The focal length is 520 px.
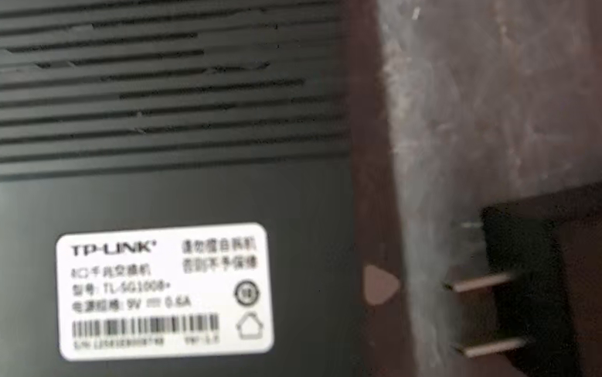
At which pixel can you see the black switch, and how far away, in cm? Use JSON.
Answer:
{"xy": [154, 44], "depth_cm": 8.8}

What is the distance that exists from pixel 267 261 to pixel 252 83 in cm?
2.9

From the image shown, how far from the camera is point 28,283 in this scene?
0.08 metres

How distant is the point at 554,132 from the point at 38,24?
0.374 ft

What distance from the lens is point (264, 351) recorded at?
90 mm

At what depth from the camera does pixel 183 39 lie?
3.53 inches

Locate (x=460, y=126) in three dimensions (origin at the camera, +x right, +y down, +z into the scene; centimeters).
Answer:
(3.4, -1.3, 13.1)

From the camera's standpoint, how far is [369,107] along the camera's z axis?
0.13 meters

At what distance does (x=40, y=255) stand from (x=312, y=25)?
61 millimetres

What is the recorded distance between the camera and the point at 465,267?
0.13m

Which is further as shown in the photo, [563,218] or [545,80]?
[545,80]

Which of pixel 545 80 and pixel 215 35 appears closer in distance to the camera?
pixel 215 35

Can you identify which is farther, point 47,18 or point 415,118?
point 415,118

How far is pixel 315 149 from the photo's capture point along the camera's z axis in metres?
0.09

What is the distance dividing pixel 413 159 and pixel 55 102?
0.266 feet

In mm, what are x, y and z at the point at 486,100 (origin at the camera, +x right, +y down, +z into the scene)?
(39, -19, 132)

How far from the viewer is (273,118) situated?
3.66 inches

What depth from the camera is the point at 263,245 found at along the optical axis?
0.298 feet
